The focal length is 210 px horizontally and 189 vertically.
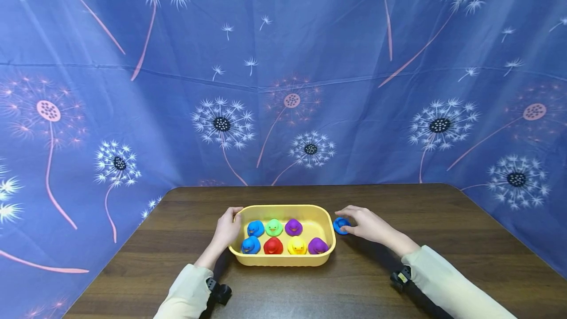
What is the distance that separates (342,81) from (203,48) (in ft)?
1.105

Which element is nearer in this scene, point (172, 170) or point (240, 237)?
point (240, 237)

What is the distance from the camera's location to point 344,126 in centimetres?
59.0

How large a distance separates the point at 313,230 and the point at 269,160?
0.270m

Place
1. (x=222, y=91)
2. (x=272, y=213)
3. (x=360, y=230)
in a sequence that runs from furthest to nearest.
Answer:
1. (x=272, y=213)
2. (x=222, y=91)
3. (x=360, y=230)

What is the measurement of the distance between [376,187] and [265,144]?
1.402ft

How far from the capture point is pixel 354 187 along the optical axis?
0.738 metres

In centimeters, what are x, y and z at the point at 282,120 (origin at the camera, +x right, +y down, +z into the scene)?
(1.2, -12.3, 57.5)

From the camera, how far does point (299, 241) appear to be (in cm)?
48.8

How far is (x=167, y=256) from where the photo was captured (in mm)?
511

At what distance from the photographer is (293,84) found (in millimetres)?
510

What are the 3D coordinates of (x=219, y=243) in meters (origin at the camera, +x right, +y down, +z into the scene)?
(-0.122, 0.194, 0.430)

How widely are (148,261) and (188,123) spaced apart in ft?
1.323

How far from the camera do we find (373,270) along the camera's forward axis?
45.6cm

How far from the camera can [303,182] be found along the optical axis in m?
0.749

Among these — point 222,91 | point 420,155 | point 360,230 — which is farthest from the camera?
point 420,155

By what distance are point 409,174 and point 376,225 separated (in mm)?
392

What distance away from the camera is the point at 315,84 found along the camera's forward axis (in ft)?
1.682

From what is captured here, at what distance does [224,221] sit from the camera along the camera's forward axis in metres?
0.482

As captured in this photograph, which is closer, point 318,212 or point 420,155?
point 318,212

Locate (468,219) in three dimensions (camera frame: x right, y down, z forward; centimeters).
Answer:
(54.1, 18.8, 58.6)

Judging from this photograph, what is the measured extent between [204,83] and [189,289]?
19.20 inches

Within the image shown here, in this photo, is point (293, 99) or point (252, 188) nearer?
point (293, 99)
